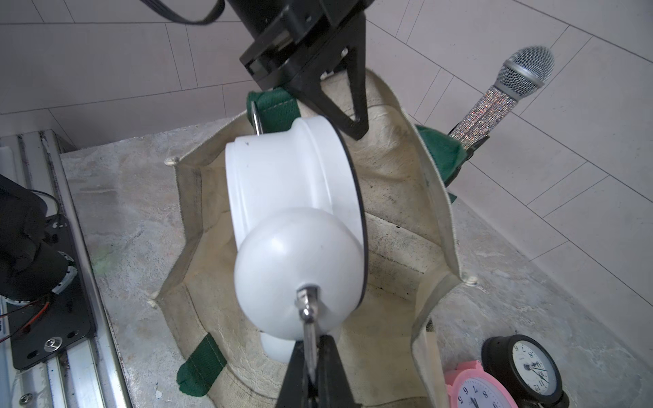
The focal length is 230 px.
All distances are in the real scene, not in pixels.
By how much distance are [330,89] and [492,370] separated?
0.44 m

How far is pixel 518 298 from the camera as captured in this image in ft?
1.48

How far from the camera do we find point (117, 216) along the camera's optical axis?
0.38 meters

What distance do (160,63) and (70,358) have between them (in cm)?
51.2

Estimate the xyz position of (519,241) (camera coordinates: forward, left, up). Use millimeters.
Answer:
(538, -477, -59)

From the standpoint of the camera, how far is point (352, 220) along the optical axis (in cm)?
10.1

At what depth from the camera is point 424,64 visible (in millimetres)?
567

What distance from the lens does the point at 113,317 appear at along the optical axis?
0.992ft

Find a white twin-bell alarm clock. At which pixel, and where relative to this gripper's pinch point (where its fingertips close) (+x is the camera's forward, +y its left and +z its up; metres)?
(289, 190), offset (0.011, 0.014, 0.061)

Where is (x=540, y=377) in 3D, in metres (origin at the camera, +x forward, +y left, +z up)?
(0.324, -0.318, -0.216)

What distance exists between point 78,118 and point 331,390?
679 millimetres

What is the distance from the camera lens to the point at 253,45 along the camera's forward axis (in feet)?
0.48

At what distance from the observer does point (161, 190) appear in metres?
0.43

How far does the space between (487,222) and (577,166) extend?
0.18m

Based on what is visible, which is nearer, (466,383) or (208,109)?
(466,383)

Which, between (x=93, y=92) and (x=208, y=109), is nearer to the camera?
(x=93, y=92)

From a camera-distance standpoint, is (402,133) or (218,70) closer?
(402,133)

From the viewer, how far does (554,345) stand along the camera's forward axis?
41.0cm
